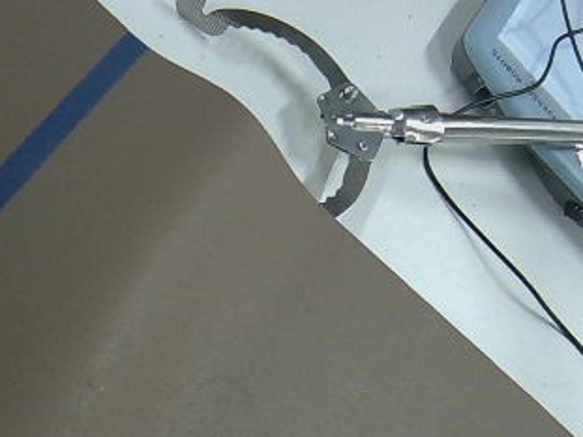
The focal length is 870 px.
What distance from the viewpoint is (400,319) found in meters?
0.37

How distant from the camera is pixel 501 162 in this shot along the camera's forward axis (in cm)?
65.5

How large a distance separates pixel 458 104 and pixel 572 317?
0.17m

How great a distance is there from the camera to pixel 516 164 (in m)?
0.67

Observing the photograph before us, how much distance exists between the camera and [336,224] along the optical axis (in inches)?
14.60

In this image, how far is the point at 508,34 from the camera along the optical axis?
0.67m

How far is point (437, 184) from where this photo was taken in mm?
602

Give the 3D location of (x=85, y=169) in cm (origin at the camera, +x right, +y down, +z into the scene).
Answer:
(-7.3, -1.7, 30.7)

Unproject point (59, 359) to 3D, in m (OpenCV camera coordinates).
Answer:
(-0.074, 0.044, 0.270)

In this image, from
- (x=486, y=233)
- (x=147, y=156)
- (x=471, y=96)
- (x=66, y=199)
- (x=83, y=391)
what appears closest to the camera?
(x=83, y=391)

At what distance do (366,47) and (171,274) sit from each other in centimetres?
34.7

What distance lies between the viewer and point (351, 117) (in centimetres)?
53.1

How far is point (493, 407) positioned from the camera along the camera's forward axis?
380 millimetres

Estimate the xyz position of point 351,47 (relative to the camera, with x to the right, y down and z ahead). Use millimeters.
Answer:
(40, -114, 606)

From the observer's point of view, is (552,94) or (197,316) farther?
(552,94)

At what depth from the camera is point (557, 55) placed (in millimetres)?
700

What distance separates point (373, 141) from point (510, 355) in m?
0.17

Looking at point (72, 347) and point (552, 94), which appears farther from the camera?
point (552, 94)

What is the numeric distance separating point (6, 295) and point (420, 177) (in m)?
0.37

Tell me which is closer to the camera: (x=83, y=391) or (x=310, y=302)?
(x=83, y=391)

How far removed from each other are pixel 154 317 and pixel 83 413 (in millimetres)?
45

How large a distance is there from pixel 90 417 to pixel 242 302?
78 mm

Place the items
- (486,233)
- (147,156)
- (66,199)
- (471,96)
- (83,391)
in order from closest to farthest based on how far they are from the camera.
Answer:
1. (83,391)
2. (66,199)
3. (147,156)
4. (486,233)
5. (471,96)
